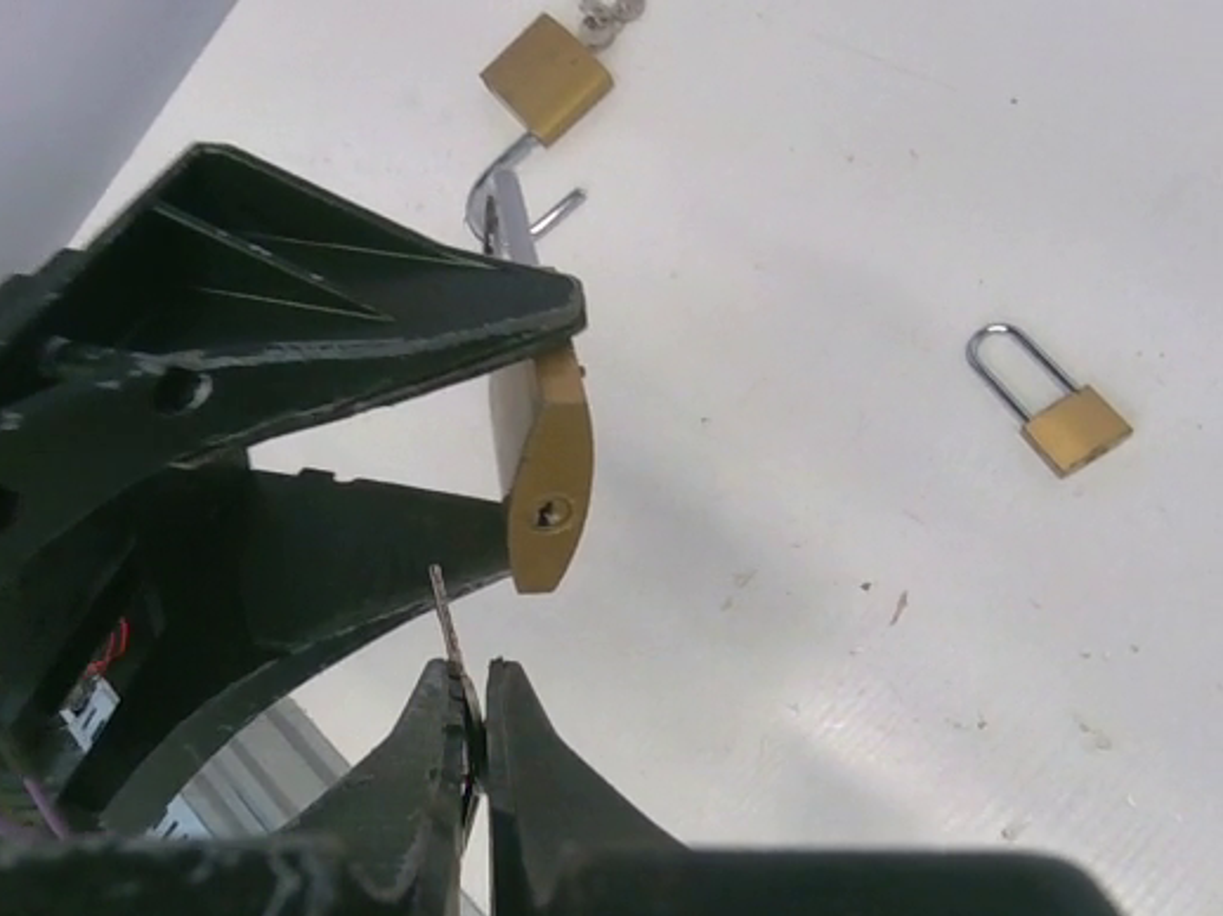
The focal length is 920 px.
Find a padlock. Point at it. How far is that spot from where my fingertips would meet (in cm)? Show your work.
Where the fingertips would meet: at (478, 682), depth ~ 14.9 cm
Padlock: at (1080, 426), depth ~ 37.0 cm
Forward = object depth - fingertip depth = 37.0 - 14.9 = 22.1 cm
Right of the fingertips ~ 24.2 cm
Down from the fingertips ~ -7.7 cm
Straight-line distance = sqrt(forward**2 + right**2 + down**2) = sqrt(22.1**2 + 24.2**2 + (-7.7)**2) = 33.7 cm
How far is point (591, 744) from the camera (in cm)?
43.9
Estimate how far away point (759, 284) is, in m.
0.449
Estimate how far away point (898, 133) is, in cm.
43.6
